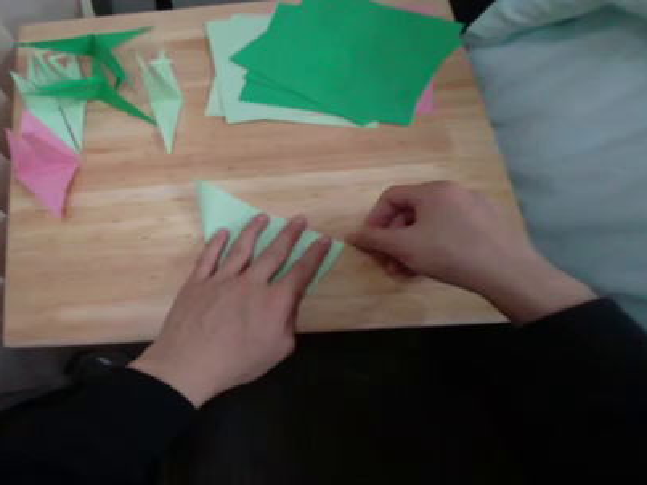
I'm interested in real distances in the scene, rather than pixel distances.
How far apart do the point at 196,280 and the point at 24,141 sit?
201 mm

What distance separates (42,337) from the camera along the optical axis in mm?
347

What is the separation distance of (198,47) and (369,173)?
0.729ft

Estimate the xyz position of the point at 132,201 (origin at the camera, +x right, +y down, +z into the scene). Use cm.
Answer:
(-15.3, -4.5, 39.2)

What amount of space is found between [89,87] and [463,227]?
12.99 inches

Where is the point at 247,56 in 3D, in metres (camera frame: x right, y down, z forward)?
(-0.069, -0.220, 0.455)

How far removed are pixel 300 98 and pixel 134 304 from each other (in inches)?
10.59

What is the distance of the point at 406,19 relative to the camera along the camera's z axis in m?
0.489

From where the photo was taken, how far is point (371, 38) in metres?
0.480

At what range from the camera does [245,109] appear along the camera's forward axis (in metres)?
0.435

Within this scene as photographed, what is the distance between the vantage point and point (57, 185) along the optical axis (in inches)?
14.72

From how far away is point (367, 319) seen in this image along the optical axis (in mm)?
391

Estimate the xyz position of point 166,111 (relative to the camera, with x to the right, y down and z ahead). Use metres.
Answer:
(-0.133, -0.150, 0.420)

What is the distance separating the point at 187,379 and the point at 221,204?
7.22 inches

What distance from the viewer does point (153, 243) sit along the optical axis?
381 mm

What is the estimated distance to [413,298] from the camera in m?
0.388

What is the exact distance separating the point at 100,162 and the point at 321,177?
0.605ft

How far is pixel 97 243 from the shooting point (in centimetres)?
37.3
